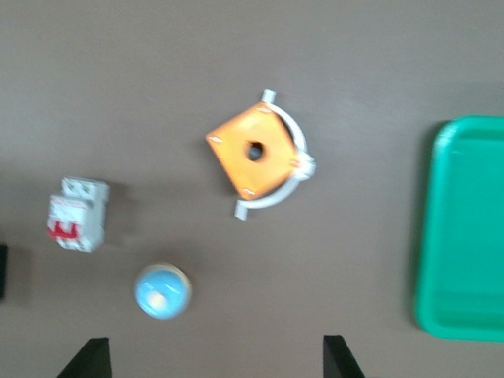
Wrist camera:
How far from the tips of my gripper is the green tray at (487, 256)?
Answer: roughly 43.7 cm
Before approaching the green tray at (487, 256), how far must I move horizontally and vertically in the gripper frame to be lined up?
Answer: right: 31.8 cm, then down: 3.7 cm
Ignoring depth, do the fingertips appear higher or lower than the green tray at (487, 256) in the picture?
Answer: lower
